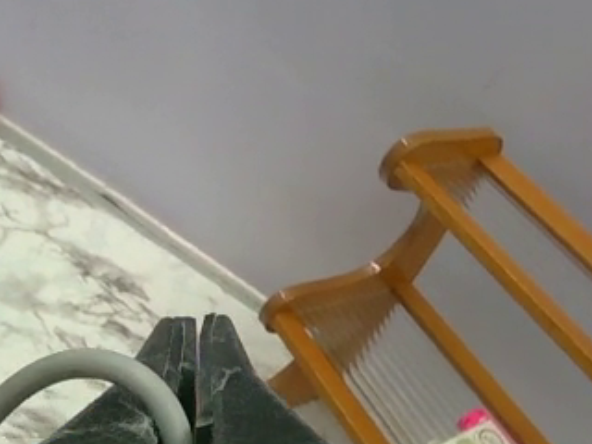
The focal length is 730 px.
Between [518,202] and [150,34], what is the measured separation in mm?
385

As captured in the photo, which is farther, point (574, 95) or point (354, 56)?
point (354, 56)

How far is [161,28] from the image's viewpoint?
0.69 meters

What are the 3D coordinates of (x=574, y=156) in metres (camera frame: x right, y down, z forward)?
(0.209, -0.049, 0.567)

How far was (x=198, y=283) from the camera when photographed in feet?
2.45

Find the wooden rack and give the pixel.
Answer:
(518,272)

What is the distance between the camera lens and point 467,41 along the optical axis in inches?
22.20

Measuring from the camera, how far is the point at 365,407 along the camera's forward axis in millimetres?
499

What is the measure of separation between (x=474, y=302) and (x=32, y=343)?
383 millimetres

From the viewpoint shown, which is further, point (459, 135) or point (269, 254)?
point (269, 254)

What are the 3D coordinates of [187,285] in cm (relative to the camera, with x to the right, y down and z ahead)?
(-11.2, 6.6, 73.8)

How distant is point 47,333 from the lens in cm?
62.4

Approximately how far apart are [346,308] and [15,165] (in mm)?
421

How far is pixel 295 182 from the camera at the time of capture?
692 mm

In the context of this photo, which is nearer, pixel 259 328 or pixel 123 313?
pixel 123 313

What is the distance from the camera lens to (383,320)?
0.60m

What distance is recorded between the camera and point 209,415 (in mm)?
89

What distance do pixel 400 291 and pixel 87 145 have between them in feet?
1.32
